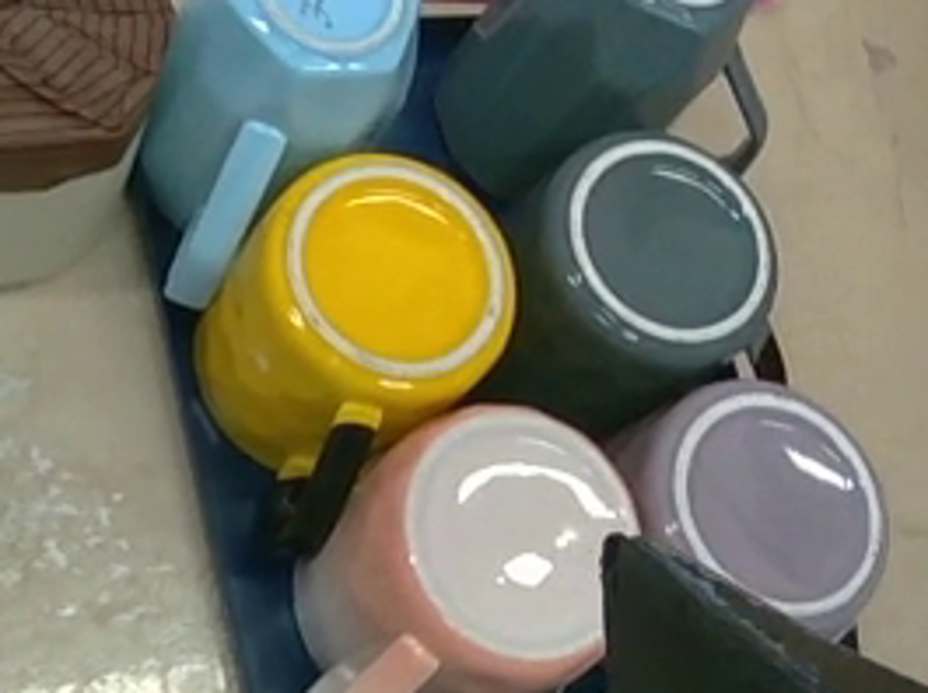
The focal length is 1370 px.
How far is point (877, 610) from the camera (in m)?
0.510
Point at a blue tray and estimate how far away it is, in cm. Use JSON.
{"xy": [232, 481], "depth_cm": 46.2}
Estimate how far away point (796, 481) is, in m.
0.419
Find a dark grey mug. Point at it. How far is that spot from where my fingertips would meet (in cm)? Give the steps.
Where the fingertips would meet: pixel (198, 559), depth ≈ 14.8 cm
Dark grey mug: pixel (614, 26), depth ≈ 44.5 cm
Forward = object depth - fingertip depth = 44.5 - 14.8 = 29.7 cm
Right of the fingertips ≈ 11.9 cm
Down from the fingertips ≈ -12.5 cm
Total distance = sqrt(forward^2 + right^2 + down^2) = sqrt(29.7^2 + 11.9^2 + (-12.5)^2) = 34.4 cm
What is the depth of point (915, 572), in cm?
52.1
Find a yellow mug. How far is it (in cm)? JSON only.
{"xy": [365, 306], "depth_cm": 40.5}
